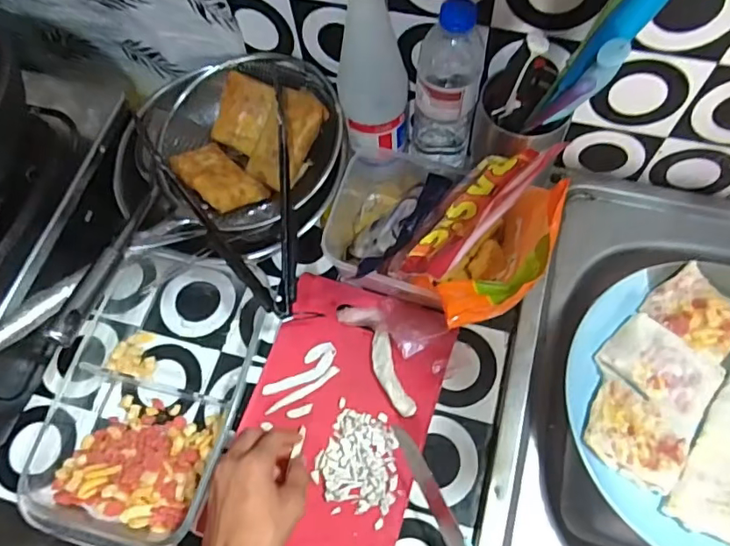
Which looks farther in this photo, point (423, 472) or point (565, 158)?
point (565, 158)

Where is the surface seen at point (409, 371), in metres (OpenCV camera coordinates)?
(0.046, 0.102, 0.543)

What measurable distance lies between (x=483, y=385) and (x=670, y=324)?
0.187m

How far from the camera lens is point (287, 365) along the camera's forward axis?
558 millimetres

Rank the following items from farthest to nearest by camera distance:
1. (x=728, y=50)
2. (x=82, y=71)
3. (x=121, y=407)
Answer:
(x=82, y=71) → (x=121, y=407) → (x=728, y=50)

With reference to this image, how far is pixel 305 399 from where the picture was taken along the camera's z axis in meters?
0.546

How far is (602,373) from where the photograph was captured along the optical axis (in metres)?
0.473

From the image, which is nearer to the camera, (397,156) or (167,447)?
(167,447)

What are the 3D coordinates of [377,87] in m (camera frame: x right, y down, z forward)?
(0.013, -0.179, 0.507)

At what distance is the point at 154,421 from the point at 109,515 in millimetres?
92

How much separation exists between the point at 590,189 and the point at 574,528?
1.222 ft

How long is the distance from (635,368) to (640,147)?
0.251 m

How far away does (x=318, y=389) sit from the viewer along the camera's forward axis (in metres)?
0.549

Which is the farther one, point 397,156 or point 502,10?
point 397,156

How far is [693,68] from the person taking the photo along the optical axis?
45.9cm

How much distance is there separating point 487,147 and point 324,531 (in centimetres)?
40.0

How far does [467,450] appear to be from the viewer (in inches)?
20.34

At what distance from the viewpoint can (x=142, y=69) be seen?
69.3 centimetres

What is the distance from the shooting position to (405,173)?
2.051ft

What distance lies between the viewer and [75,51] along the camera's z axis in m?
0.710

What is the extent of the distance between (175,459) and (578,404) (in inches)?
15.10

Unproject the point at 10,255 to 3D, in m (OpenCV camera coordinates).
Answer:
(-0.340, -0.017, 0.513)

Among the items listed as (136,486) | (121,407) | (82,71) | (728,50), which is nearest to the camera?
(728,50)
